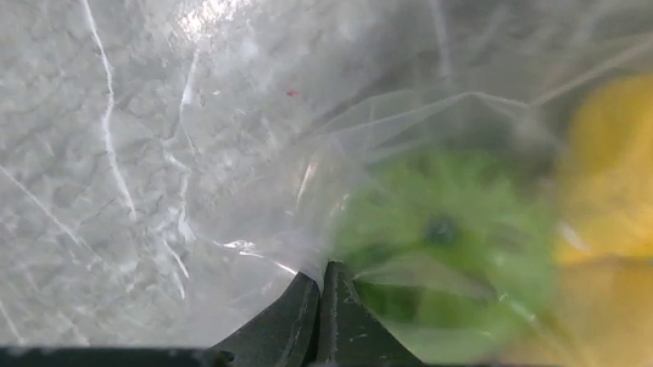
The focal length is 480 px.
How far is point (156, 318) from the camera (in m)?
0.241
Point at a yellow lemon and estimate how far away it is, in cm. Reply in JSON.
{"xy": [647, 173], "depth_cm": 13.2}
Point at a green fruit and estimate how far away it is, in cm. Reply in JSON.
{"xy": [444, 244], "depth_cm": 14.4}
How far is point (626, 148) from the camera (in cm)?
13.5
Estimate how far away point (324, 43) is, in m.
0.172
